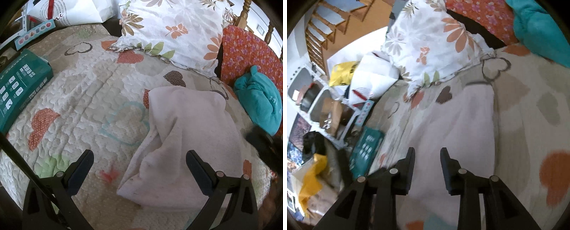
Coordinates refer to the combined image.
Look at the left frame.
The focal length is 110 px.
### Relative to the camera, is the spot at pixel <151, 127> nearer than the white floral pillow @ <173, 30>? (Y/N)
Y

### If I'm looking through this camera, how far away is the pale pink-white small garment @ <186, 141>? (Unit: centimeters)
14.4

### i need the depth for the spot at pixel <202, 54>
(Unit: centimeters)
29.2

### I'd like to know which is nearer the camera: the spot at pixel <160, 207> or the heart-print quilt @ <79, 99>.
spot at pixel <160, 207>

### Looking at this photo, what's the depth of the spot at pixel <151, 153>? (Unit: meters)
0.132

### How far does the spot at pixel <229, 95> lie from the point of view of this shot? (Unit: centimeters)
32.7

